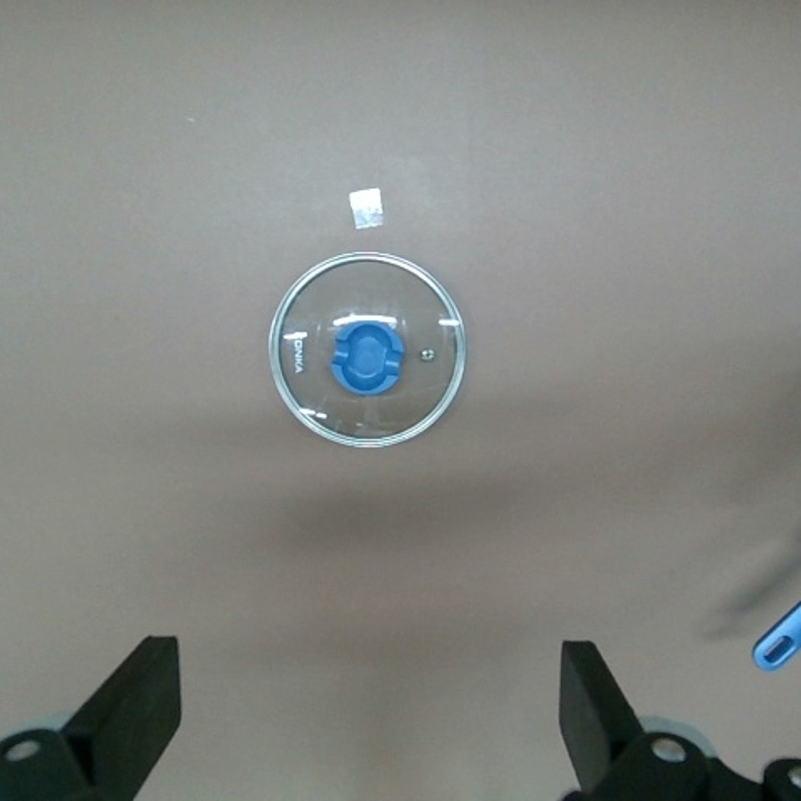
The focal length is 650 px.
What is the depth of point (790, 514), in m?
0.622
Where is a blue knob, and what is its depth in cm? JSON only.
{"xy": [366, 366], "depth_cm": 52.9}
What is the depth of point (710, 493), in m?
0.614
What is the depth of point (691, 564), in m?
0.628
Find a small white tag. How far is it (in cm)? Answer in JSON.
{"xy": [366, 201], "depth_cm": 54.7}
